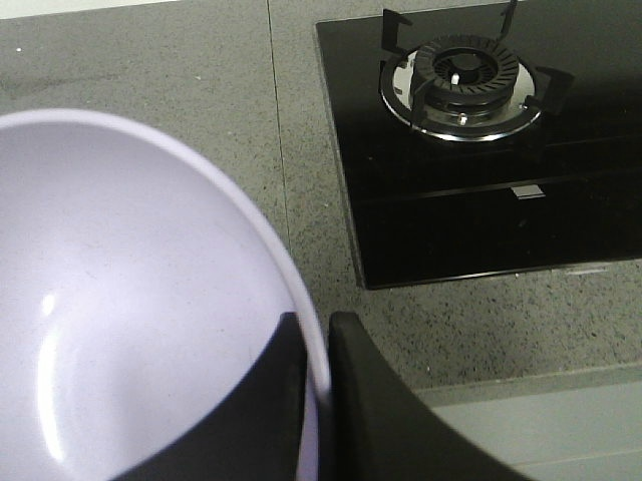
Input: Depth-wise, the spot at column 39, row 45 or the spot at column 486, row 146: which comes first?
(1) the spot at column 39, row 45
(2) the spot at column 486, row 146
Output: 2
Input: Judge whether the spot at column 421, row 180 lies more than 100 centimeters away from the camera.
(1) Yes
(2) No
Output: 2
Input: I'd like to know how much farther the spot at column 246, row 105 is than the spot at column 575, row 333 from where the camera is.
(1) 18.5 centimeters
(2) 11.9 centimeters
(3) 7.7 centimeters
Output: 1
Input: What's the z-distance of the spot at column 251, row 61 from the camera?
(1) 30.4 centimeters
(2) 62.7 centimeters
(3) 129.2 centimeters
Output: 2
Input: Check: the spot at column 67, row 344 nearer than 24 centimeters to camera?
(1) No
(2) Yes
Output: 2
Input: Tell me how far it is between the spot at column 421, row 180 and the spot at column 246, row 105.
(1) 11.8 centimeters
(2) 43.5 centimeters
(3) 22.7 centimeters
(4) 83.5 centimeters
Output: 3
